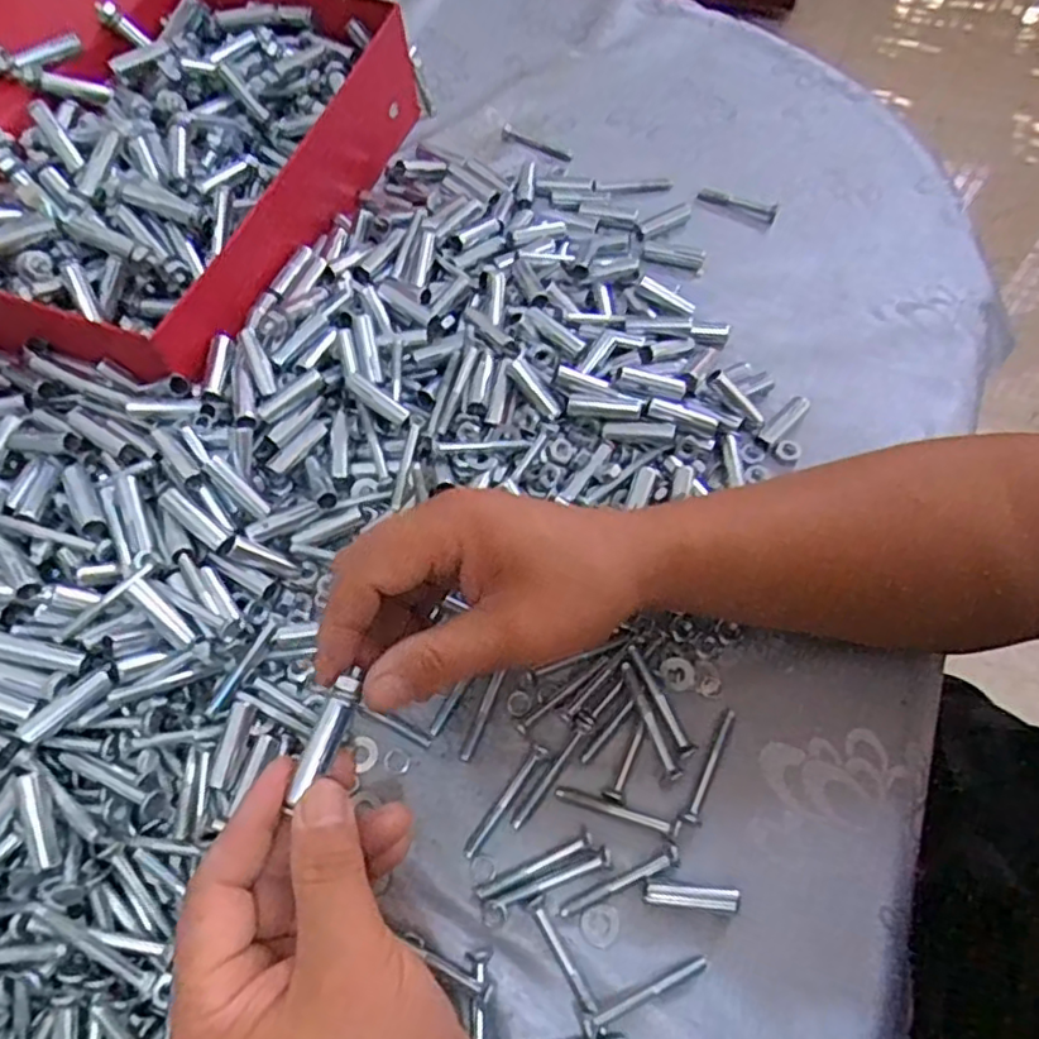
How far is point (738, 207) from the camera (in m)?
0.509
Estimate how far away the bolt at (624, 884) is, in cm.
32.5
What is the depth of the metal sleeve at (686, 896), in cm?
32.1
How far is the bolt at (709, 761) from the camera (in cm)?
34.5
